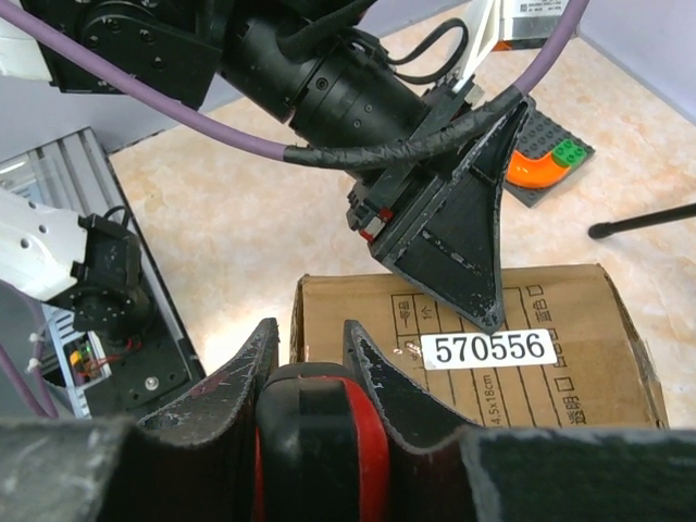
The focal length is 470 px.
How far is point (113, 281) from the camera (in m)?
0.402
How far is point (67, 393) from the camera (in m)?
0.490
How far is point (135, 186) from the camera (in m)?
0.616
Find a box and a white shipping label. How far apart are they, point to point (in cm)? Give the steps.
Box: pixel (597, 388), depth ≈ 24.0 cm
White shipping label: pixel (508, 348), depth ≈ 25.2 cm
Difference across the image ≈ 4.6 cm
Depth difference = 25.2 − 24.0 = 1.2 cm
Total distance = √(difference across the image² + depth difference²) = √(4.6² + 1.2²) = 4.8 cm
